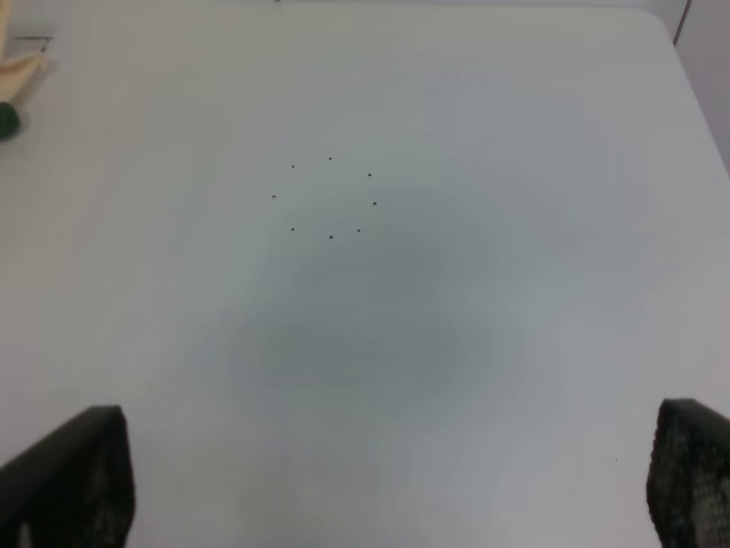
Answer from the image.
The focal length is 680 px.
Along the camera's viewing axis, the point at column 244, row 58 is 64.5cm out.
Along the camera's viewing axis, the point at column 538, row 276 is 46.8cm out.
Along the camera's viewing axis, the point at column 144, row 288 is 46.9cm out.
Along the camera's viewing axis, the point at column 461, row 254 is 48.3cm out.
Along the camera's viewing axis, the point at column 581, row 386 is 41.3cm out.
